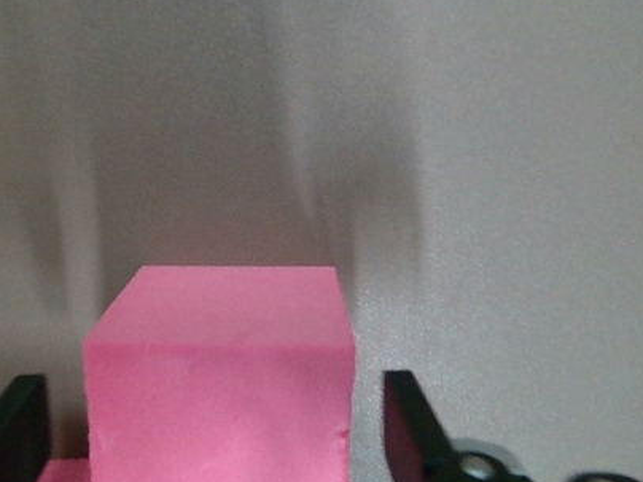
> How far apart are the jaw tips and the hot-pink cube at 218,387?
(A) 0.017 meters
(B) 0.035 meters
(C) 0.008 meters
(B)
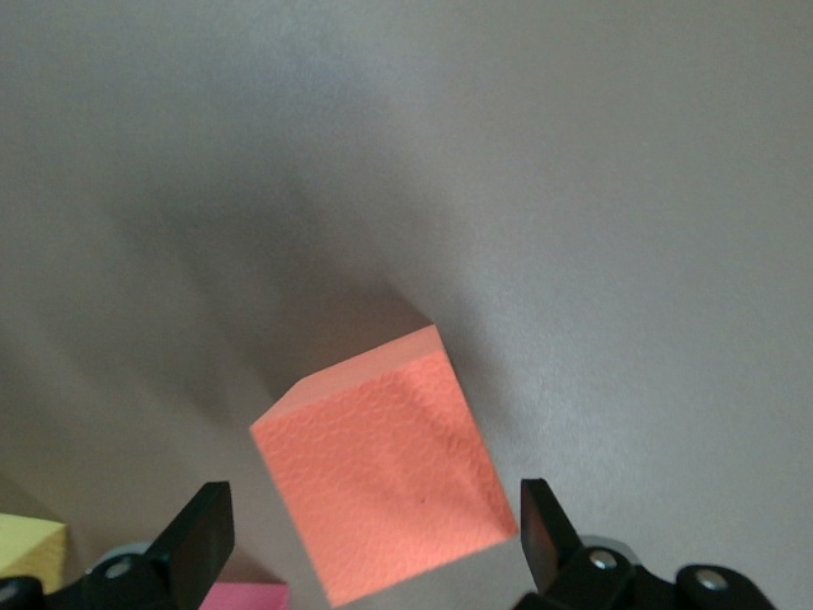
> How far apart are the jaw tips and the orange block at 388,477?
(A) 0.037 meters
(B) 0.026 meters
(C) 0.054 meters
(A)
